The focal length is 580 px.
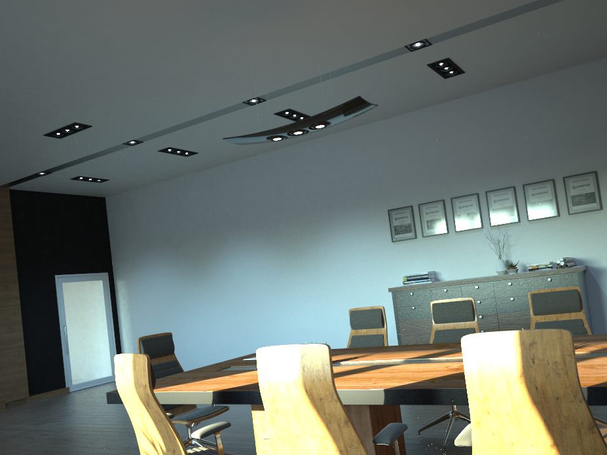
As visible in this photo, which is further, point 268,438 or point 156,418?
point 156,418

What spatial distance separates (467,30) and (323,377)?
14.9ft

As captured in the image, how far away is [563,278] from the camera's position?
6.69 metres

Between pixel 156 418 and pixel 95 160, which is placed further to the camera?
pixel 95 160

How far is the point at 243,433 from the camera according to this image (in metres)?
5.73

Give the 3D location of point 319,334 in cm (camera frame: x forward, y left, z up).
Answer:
(920, -25, -172)

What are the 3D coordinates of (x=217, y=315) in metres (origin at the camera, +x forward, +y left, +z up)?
(10.31, 1.54, -1.58)

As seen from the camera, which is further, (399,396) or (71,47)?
(71,47)

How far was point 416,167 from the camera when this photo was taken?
8.43m

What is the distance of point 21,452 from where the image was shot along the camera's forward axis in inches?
237

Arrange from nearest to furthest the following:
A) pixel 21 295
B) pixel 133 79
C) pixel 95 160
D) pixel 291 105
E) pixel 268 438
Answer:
pixel 268 438, pixel 133 79, pixel 291 105, pixel 95 160, pixel 21 295

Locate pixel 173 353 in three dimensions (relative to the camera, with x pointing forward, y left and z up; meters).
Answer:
(5.26, 1.20, -1.15)

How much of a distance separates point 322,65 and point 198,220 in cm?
503

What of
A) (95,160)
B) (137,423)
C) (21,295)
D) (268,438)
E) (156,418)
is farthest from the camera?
(21,295)

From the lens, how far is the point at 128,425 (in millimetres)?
6763

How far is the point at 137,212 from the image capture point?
37.5 feet

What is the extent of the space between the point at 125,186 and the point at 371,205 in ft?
16.5

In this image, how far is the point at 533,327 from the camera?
4746 millimetres

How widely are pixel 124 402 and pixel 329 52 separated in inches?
160

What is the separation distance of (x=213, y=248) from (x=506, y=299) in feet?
17.5

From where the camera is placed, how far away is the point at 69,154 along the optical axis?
8.51 meters

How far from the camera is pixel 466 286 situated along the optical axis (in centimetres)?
727

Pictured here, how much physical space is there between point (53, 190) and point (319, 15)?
7406mm
